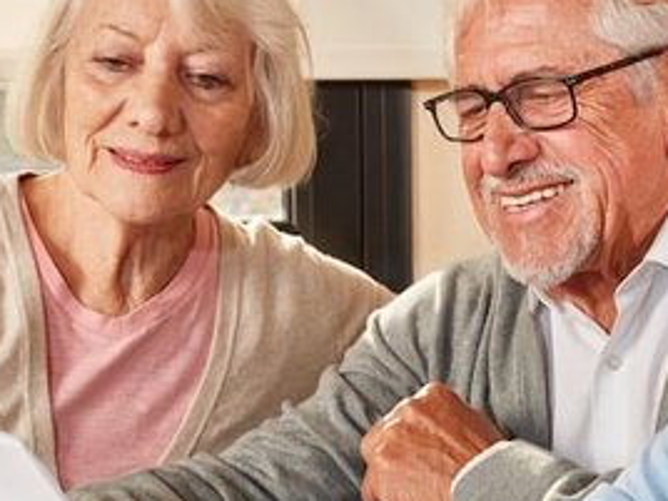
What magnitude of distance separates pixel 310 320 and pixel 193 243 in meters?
0.14

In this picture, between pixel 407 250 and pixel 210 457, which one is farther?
pixel 407 250

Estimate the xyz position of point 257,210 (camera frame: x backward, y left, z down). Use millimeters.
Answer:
(-2550, 85, -45)

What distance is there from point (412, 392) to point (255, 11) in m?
0.41

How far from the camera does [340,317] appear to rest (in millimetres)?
2297

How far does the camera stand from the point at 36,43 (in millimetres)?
2221

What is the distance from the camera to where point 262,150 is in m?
2.26

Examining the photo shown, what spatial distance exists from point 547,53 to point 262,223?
52 centimetres

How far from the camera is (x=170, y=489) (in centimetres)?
197

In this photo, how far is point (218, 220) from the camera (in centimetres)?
232

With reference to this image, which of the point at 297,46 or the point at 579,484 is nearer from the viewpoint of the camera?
the point at 579,484

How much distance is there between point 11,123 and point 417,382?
50 centimetres

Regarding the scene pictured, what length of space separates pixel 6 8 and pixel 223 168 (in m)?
0.38

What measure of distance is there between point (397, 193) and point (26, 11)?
1.46ft

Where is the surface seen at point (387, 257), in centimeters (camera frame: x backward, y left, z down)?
(-245, -6, 1)

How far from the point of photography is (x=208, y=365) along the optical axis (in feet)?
7.30

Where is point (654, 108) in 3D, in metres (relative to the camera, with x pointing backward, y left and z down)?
(-1.96, -0.28, -0.12)

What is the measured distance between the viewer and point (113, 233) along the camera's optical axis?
7.27 feet

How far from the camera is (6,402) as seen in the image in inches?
85.0

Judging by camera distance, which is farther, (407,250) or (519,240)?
(407,250)

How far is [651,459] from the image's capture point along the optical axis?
4.65 ft
